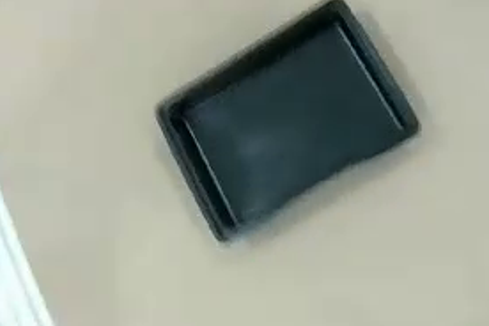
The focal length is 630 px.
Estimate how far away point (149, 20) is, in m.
0.582
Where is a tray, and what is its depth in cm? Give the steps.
Location: (309, 105)
Opposite edges: (244, 49), (318, 181)
Size in the image = √((318 − 244)² + (181 − 49)²) = 151 px
Real size ≈ 12.7 cm
Distance = focal length × real size / size in the image = 630 × 12.7 / 151 = 53.0 cm
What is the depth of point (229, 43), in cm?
56.0
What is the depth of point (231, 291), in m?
0.539
